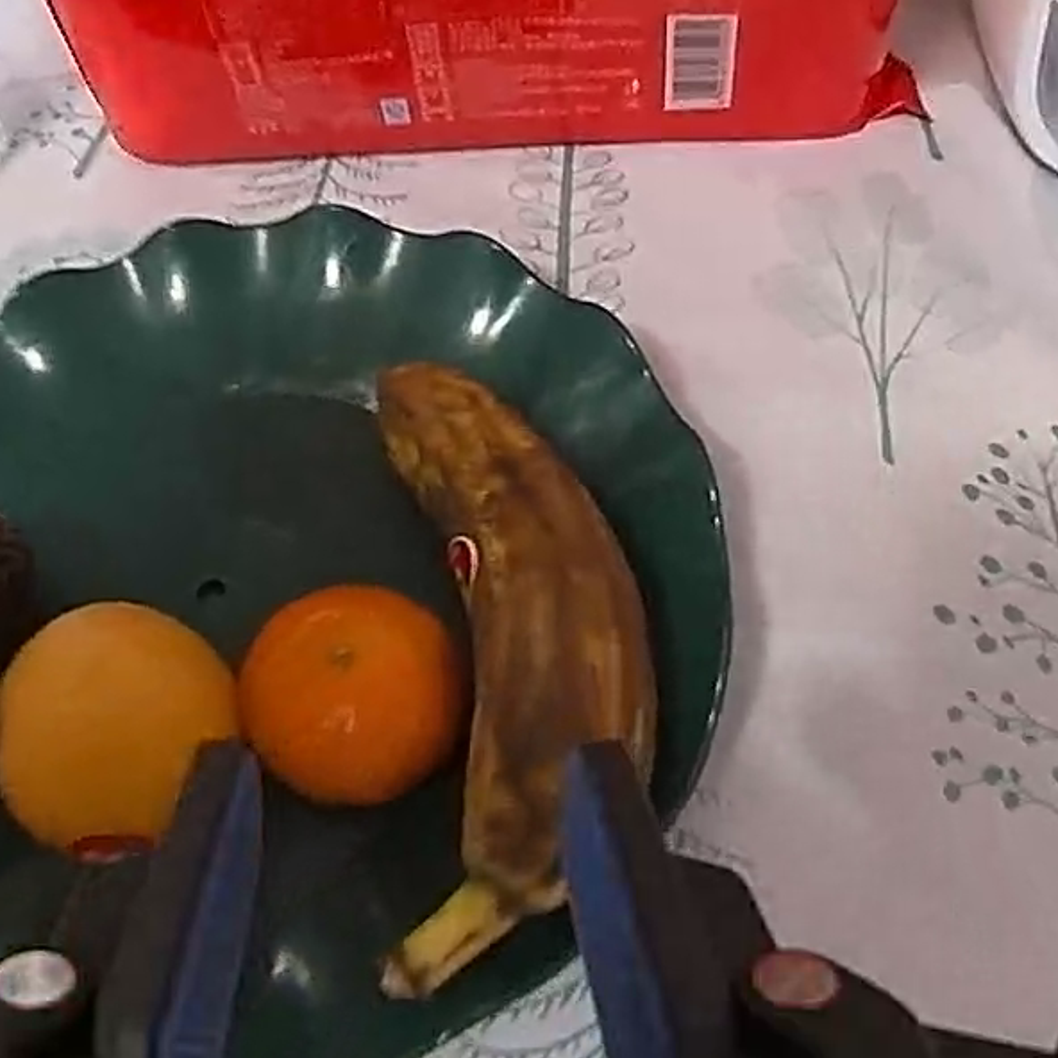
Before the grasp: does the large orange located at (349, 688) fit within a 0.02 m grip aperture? No.
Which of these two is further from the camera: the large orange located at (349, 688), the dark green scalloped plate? dark green scalloped plate
